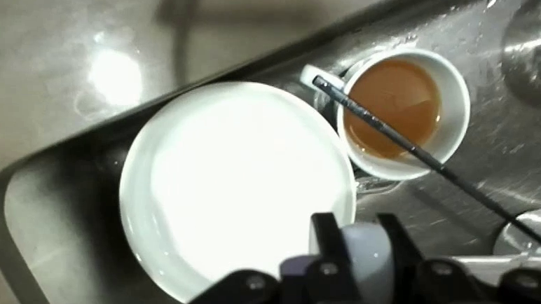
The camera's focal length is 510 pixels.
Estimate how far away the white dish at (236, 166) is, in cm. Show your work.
True span ≈ 15.6 cm
Opposite edges: (121, 216), (342, 150)
Apparent span = √((342 − 121)² + (216 − 150)²) = 231 px
Depth = focal length × true span ÷ apparent span = 510 × 15.6 ÷ 231 = 34.4 cm
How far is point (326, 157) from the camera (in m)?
0.350
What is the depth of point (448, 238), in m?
0.449
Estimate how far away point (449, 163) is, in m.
0.426
